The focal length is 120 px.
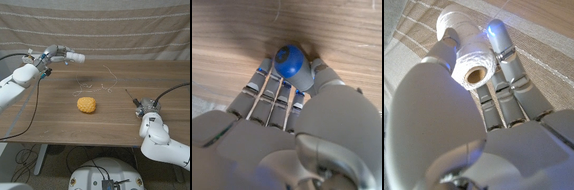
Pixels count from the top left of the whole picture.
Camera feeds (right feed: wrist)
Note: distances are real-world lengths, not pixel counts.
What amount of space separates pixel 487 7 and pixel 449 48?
1.698 ft

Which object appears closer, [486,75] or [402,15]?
[486,75]

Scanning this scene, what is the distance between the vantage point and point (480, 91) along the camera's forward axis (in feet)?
0.494

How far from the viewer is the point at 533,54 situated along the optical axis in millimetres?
425

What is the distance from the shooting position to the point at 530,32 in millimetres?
441

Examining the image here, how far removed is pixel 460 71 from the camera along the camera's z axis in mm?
121

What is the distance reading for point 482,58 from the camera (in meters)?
0.120

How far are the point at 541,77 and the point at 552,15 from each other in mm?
154

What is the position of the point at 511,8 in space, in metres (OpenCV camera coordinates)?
(0.108, -0.279, 0.447)

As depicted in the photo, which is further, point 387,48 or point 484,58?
point 387,48

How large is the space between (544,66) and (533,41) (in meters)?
0.087

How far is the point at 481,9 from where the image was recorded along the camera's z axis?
522 mm

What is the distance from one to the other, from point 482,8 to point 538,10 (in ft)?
0.792

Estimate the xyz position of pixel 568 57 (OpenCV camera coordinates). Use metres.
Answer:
(0.254, -0.098, 0.393)

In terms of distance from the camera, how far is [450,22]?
0.470 feet

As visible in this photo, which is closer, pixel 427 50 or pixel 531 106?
pixel 531 106

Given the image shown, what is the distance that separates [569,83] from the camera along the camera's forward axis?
38.0cm
